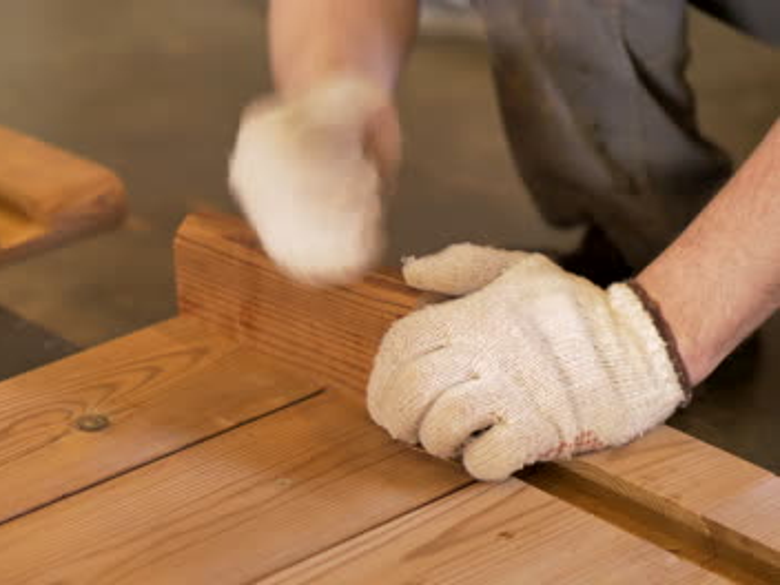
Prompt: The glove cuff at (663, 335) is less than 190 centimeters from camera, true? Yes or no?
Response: yes

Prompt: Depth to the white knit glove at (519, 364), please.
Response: It's roughly 115.1 centimeters from the lens.

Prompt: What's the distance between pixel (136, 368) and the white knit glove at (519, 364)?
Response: About 23.8 centimeters, straight-line.

